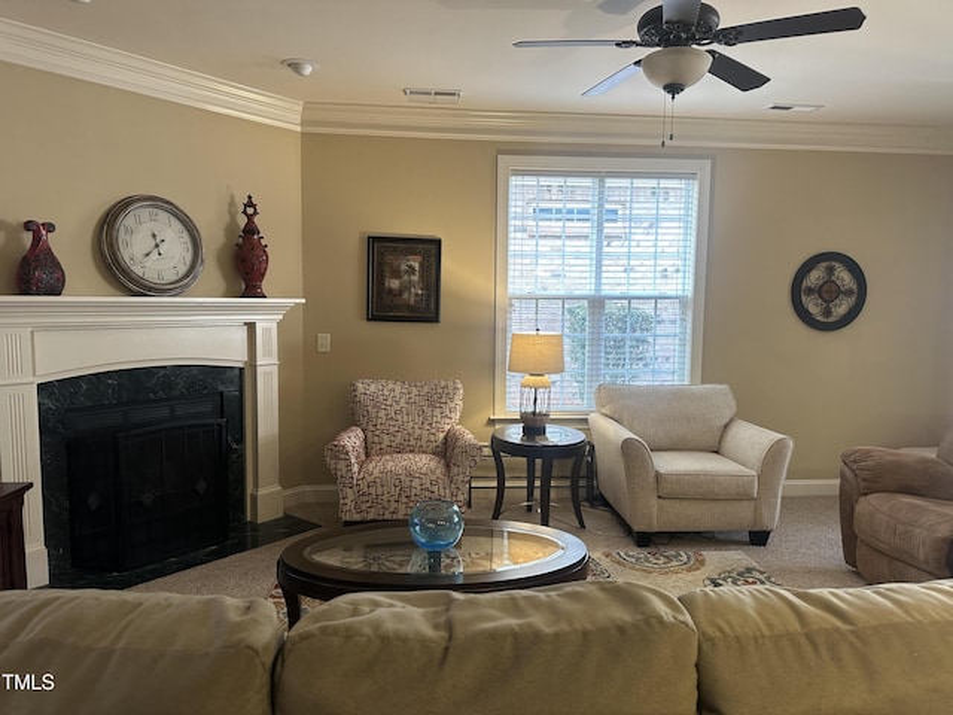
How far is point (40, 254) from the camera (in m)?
3.16
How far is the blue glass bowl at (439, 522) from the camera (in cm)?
258.8
